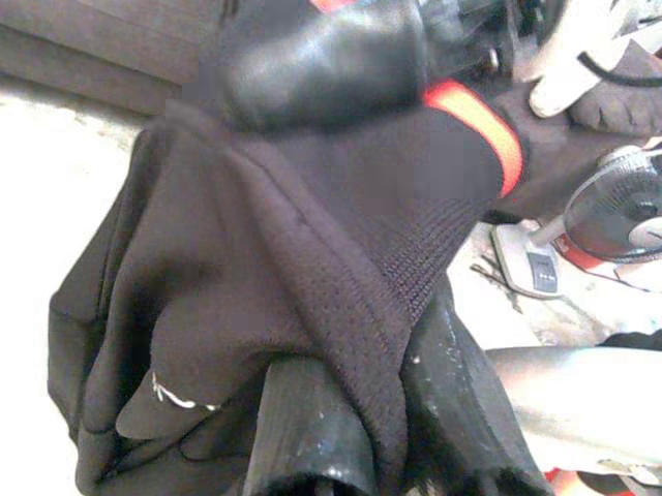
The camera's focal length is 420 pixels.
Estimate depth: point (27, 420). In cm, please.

~62.9 centimeters

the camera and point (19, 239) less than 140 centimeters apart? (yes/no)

yes

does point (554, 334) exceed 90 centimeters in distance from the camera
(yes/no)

yes

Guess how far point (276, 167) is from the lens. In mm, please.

~79 millimeters

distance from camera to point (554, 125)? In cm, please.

~106.4 centimeters

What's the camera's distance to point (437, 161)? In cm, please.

~7.6 centimeters

